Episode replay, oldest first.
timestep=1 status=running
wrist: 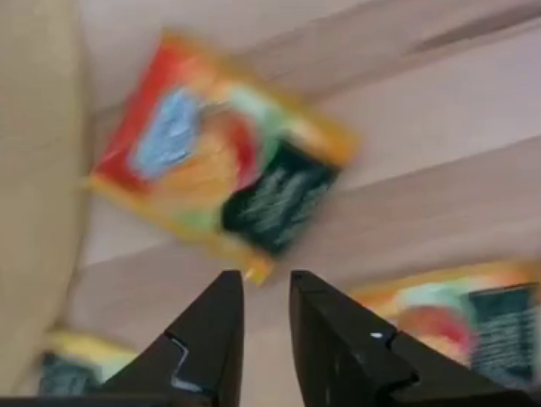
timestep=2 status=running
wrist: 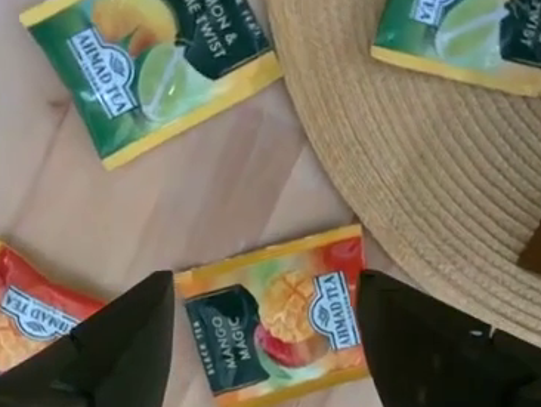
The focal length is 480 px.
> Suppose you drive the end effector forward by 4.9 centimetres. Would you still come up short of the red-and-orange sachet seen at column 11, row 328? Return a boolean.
True
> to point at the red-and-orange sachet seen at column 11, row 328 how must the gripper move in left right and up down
9.7 centimetres to the left, then 5.3 centimetres down
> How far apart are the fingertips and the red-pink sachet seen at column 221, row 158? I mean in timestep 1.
7.2 centimetres
